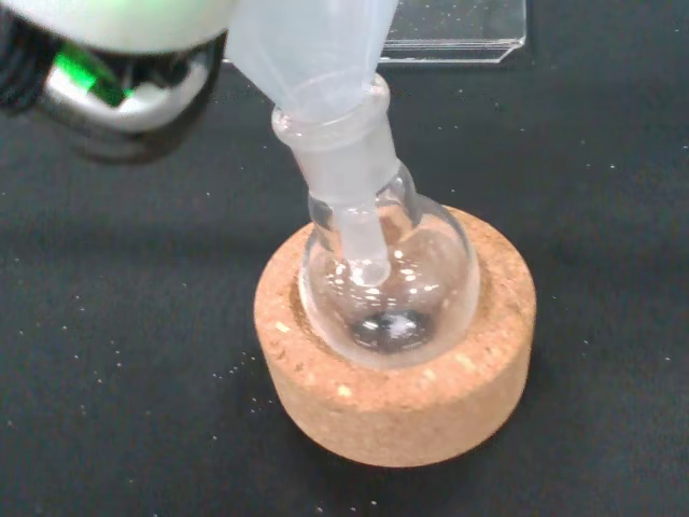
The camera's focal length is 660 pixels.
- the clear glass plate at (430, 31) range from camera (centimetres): 34
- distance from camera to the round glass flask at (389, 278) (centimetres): 17
